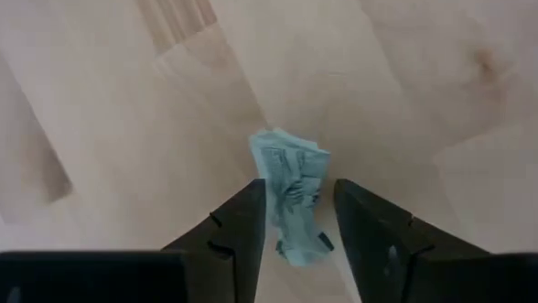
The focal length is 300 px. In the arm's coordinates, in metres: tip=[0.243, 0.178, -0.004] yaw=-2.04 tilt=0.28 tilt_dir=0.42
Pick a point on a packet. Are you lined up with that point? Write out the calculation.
Packet: at (290, 193)
Where the gripper would land: (300, 190)
Offset right in the image ≈ -0.003 m
Offset up in the image ≈ 0.000 m
Image right, in the arm's axes = (cos(yaw), sin(yaw)) = (cos(-2.04), sin(-2.04)) = (-0.452, -0.892)
Image up, in the arm's axes = (-sin(yaw), cos(yaw)) = (0.892, -0.452)
Move = offset right × image right + offset up × image up = -0.003 × (-0.452, -0.892) + 0.000 × (0.892, -0.452) = (0.001, 0.003) m
Goal = tip + move = (0.243, 0.178) + (0.001, 0.003) = (0.244, 0.181) m
Length of the move = √(0.001² + 0.003²) = 0.003 m
Lined up (within 0.02 m)? 0.003 < 0.02, so yes
